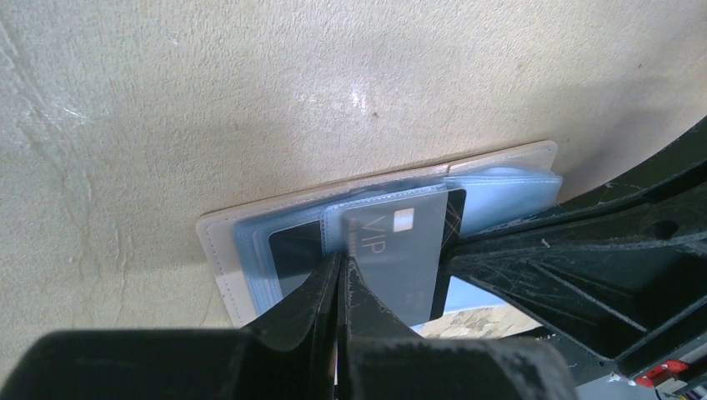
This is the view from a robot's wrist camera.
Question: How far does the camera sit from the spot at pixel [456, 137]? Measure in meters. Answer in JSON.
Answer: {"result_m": 0.148}

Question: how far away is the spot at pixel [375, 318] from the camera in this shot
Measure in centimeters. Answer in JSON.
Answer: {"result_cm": 8.1}

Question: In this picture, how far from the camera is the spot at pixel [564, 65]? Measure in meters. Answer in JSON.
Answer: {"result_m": 0.145}

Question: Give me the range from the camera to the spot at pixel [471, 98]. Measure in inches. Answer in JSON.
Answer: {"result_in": 5.5}

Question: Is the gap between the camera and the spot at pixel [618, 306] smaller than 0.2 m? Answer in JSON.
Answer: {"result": true}

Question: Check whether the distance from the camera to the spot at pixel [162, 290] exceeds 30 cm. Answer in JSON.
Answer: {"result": false}

